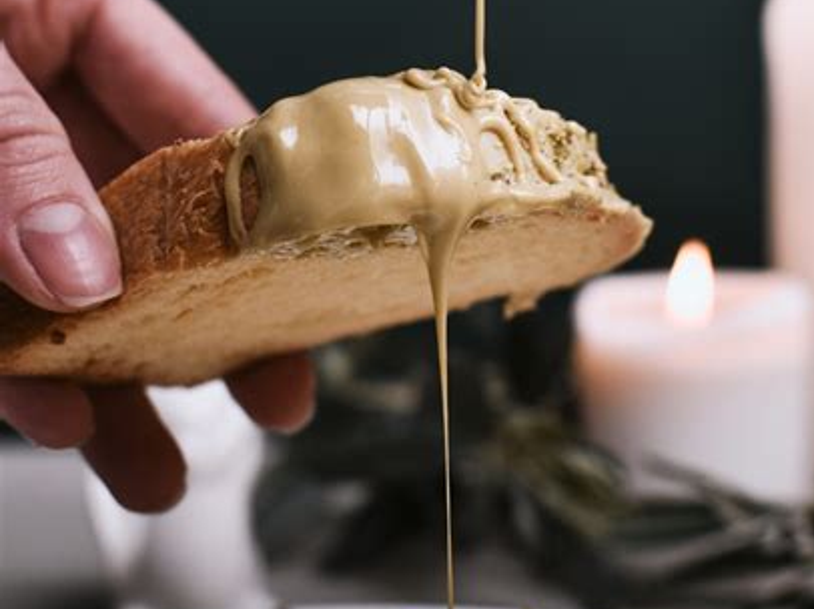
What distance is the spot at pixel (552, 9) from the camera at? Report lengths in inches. 36.6
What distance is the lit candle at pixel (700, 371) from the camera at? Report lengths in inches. 29.9
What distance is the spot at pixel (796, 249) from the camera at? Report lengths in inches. 32.5
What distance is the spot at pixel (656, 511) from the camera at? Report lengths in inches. 28.2
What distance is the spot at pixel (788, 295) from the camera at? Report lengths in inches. 30.4
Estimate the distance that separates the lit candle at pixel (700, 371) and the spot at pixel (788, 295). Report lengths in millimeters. 37
